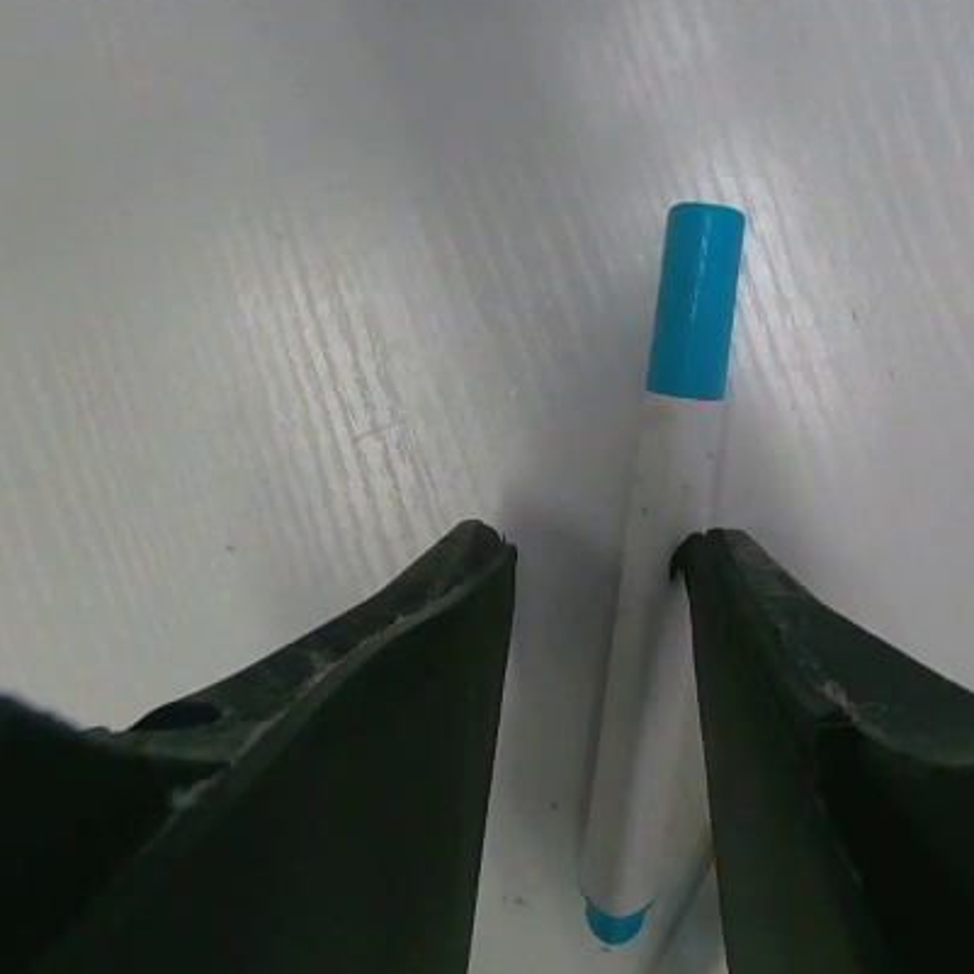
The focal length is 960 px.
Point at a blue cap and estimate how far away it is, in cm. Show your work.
Pixel: (698, 290)
Edge pixels: (684, 397), (708, 205)
Span in pixels = sqrt((708 - 684)^2 + (397 - 205)^2) = 193 px
True span ≈ 3.0 cm
Depth = focal length * true span / span in pixels = 960 * 3.0 / 193 = 14.9 cm
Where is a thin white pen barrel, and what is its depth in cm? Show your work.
Pixel: (649, 691)
Edge pixels: (619, 915), (687, 399)
Span in pixels = sqrt((687 - 619)^2 + (915 - 399)^2) = 520 px
True span ≈ 8.7 cm
Depth = focal length * true span / span in pixels = 960 * 8.7 / 520 = 16.1 cm
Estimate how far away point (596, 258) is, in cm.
15.5
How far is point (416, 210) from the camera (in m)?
0.155
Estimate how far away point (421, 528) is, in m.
0.161
